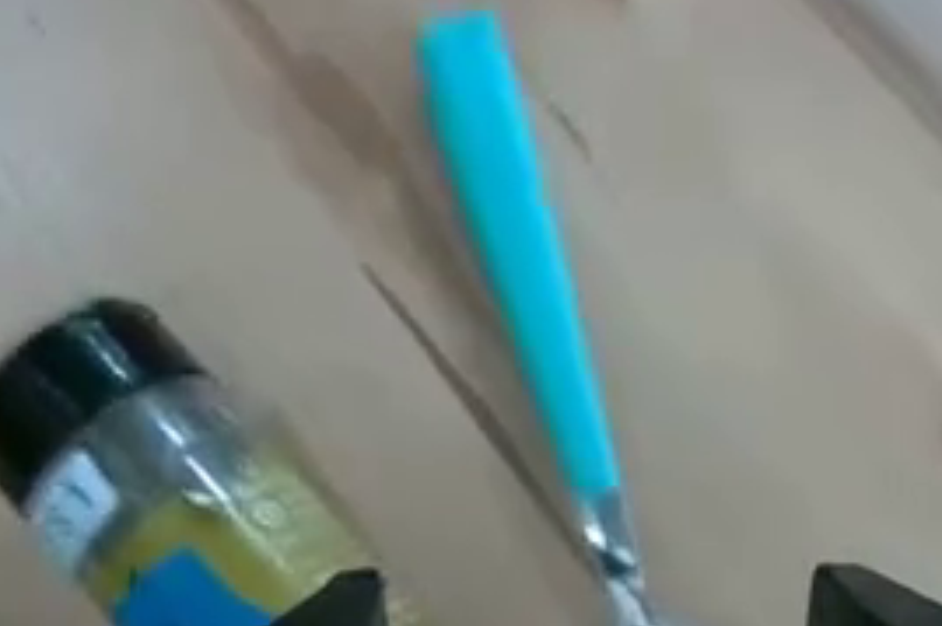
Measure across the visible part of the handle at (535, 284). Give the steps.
Physical size ~ 10.9 cm
Edge pixels: (447, 20), (605, 494)
Size in the image = sqrt((605 - 447)**2 + (494 - 20)**2) = 500 px
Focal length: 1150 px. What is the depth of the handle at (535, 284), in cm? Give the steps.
Depth = focal length * physical size / size in the image = 1150 * 10.9 / 500 = 25.1 cm
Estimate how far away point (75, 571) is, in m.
0.202
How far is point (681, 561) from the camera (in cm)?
23.8
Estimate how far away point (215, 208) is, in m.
0.256
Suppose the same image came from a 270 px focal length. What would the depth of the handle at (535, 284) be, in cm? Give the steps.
Depth = focal length * physical size / size in the image = 270 * 10.9 / 500 = 5.9 cm
